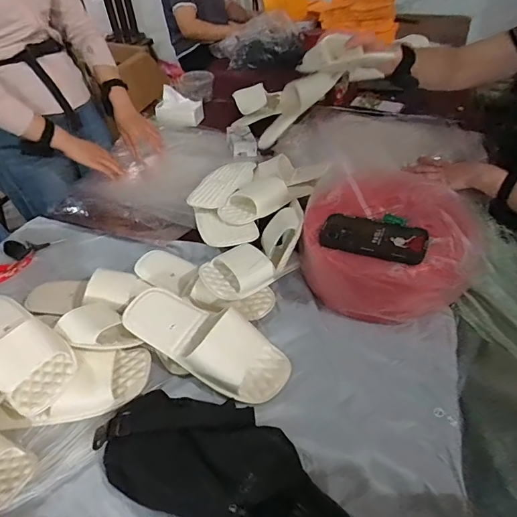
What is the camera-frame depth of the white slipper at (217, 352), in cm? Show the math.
Opposite edges: (140, 293), (281, 390)
Actual size across the view: about 26.5 cm
Size in the image = sqrt((281 - 140)^2 + (390 - 293)^2) = 171 px
Focal length: about 400 px
Distance = focal length * actual size / size in the image = 400 * 26.5 / 171 = 62.0 cm
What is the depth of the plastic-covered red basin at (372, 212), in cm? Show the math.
Opposite edges: (301, 246), (481, 246)
Actual size across the view: about 32.4 cm
Size in the image = 481 - 301 = 180 px
Distance = focal length * actual size / size in the image = 400 * 32.4 / 180 = 72.0 cm
